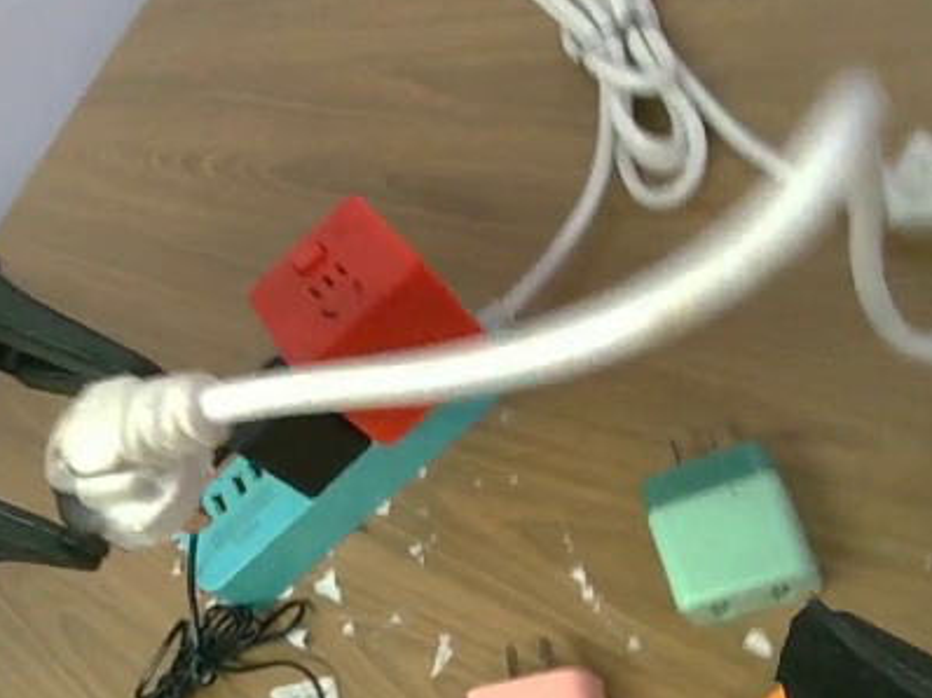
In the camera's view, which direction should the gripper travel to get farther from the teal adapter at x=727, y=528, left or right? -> left
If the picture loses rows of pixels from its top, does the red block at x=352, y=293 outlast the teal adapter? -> no
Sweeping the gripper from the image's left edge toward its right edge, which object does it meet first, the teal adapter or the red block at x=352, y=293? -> the red block
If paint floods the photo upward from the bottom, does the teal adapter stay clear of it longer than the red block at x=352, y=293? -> no
